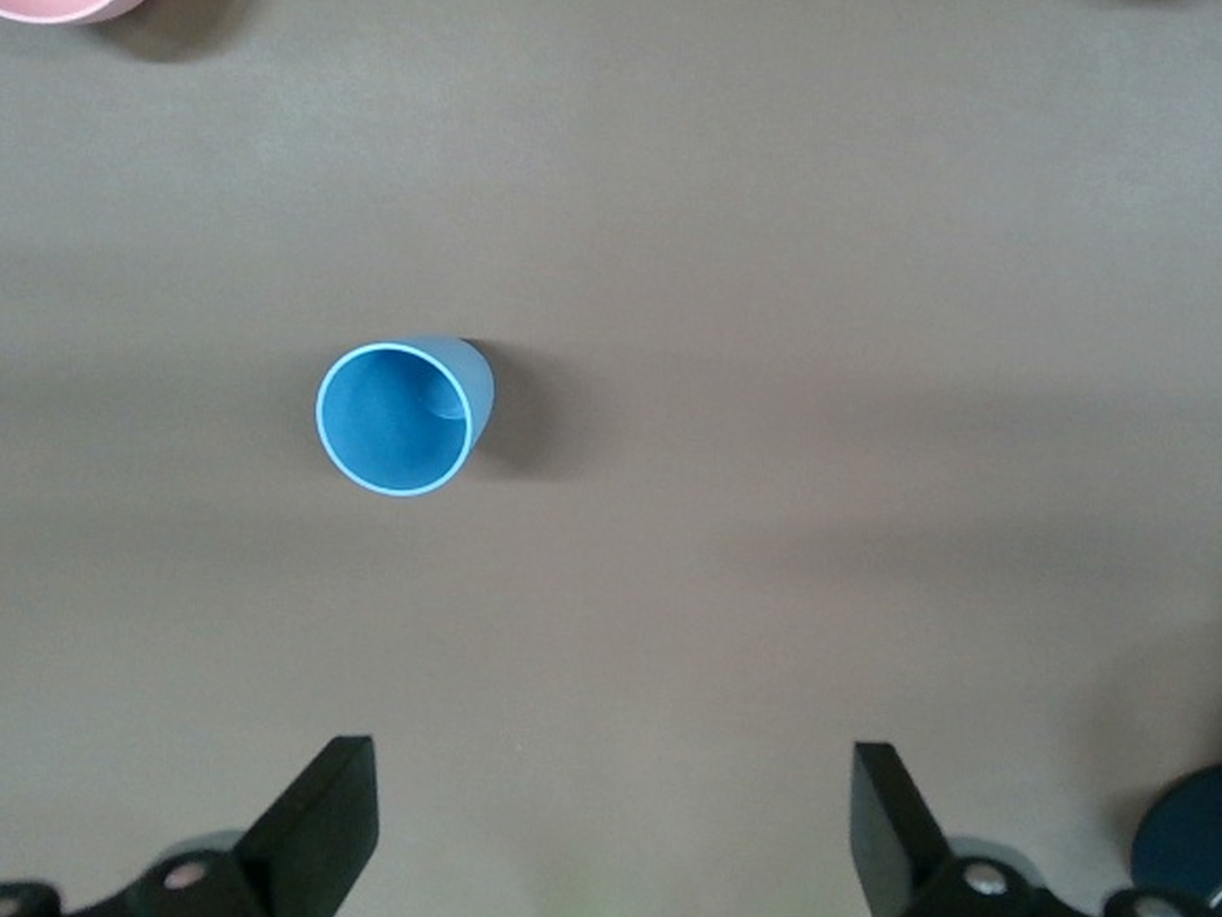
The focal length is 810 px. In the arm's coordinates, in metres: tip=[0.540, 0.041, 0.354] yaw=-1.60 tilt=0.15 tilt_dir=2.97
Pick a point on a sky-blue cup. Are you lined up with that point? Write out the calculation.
Sky-blue cup: at (402, 405)
Spot straight below the gripper: (663, 411)
Offset right in the image ≈ -0.154 m
Offset up in the image ≈ 0.010 m
Image right, in the arm's axes = (cos(yaw), sin(yaw)) = (cos(-1.60), sin(-1.60)) = (-0.029, -1.000)
Image up, in the arm's axes = (-sin(yaw), cos(yaw)) = (1.000, -0.029)
Move = offset right × image right + offset up × image up = -0.154 × (-0.029, -1.000) + 0.010 × (1.000, -0.029) = (0.014, 0.154) m
New position = tip + move = (0.540, 0.041) + (0.014, 0.154) = (0.554, 0.195) m
Distance to move = √(0.014² + 0.154²) = 0.155 m
Lined up (within 0.02 m)? 0.155 ≥ 0.02, so no
